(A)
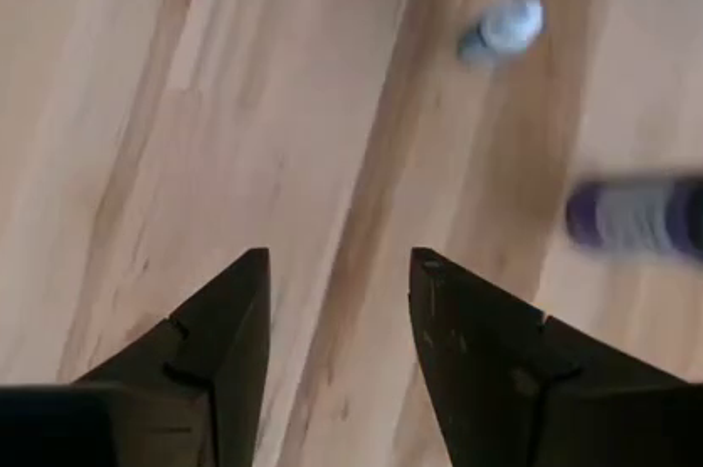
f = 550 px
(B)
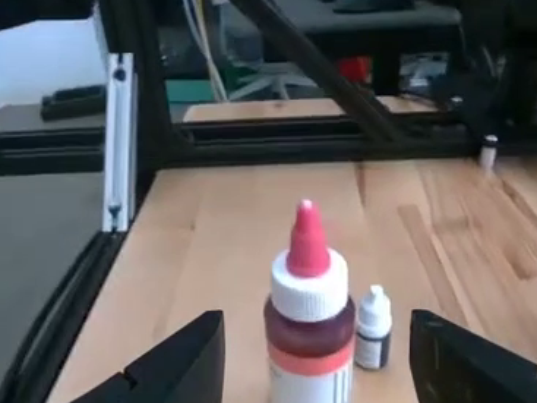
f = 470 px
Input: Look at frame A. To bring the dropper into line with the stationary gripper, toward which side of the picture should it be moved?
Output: Left
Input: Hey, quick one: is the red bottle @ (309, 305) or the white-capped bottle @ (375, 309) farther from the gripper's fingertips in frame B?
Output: The white-capped bottle
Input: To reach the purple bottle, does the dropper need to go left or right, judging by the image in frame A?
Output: Right
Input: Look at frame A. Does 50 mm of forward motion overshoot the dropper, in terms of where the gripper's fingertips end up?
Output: No
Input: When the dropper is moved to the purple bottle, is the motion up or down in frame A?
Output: Down
